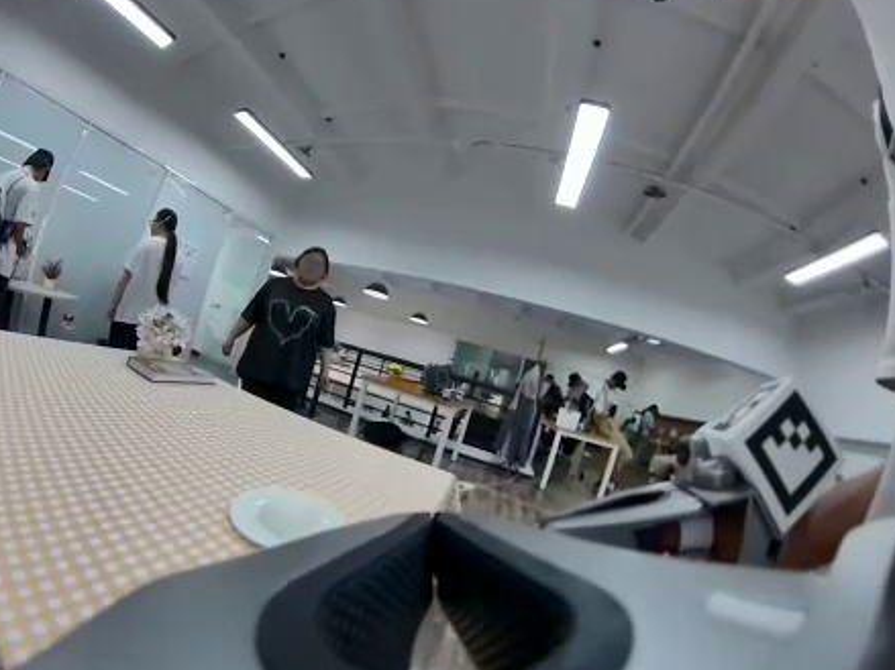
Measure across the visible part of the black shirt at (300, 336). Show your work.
Actual size: about 50.6 cm
Opposite edges: (253, 325), (332, 344)
Size in the image = sqrt((332 - 253)^2 + (344 - 325)^2) = 81 px
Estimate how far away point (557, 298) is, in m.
3.596
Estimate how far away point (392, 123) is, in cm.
317.5
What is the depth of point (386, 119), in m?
3.125
